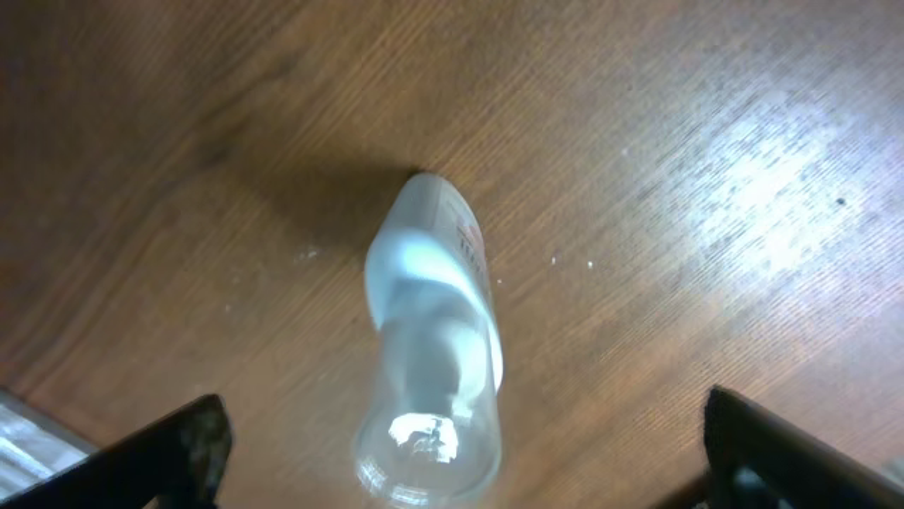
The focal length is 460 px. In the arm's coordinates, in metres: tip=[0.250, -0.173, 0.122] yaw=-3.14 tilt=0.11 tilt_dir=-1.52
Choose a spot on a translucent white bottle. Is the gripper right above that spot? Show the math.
Translucent white bottle: at (428, 446)
Where the gripper would land: (448, 371)
Offset right in the picture ≈ -0.004 m
Offset up in the picture ≈ -0.013 m
Picture right, in the arm's axes = (cos(yaw), sin(yaw)) = (cos(-3.14), sin(-3.14)) = (-1.000, -0.002)
Picture up, in the arm's axes = (-sin(yaw), cos(yaw)) = (0.002, -1.000)
Move = offset right × picture right + offset up × picture up = -0.004 × (-1.000, -0.002) + (-0.013) × (0.002, -1.000) = (0.004, 0.013) m
New position = tip + move = (0.250, -0.173) + (0.004, 0.013) = (0.254, -0.160) m
Distance to move = √(0.004² + 0.013²) = 0.014 m
Lined up (within 0.02 m)? 0.014 < 0.02, so yes
